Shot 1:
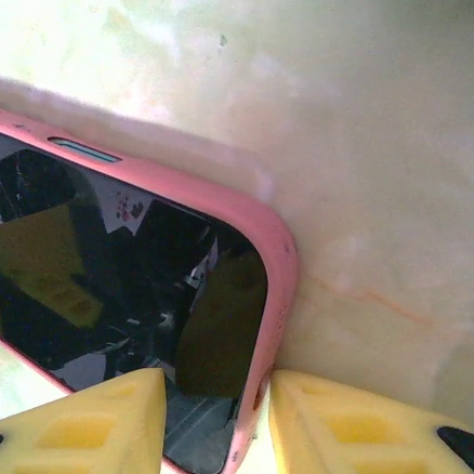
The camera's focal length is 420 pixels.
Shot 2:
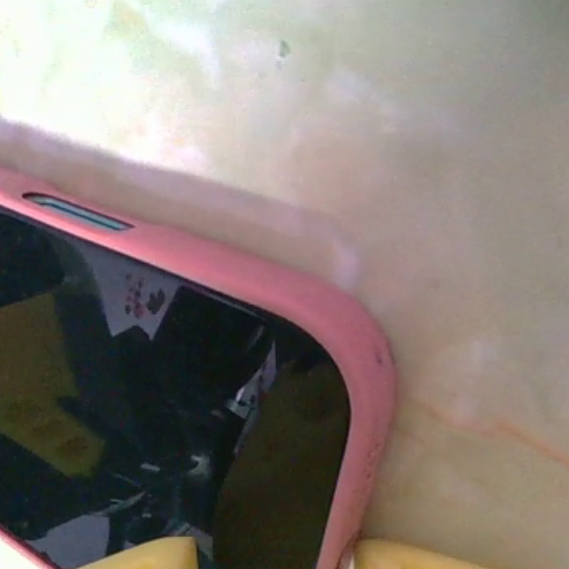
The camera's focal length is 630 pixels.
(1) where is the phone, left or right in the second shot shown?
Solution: Left.
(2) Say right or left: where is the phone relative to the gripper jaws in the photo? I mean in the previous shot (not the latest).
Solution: Left.
